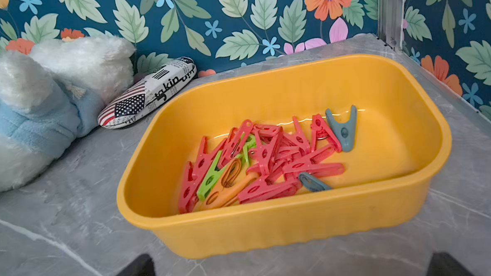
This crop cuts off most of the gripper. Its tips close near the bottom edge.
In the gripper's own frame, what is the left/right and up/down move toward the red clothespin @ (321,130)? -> 0.040 meters right / 0.066 meters down
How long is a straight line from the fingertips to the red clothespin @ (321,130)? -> 0.215 meters
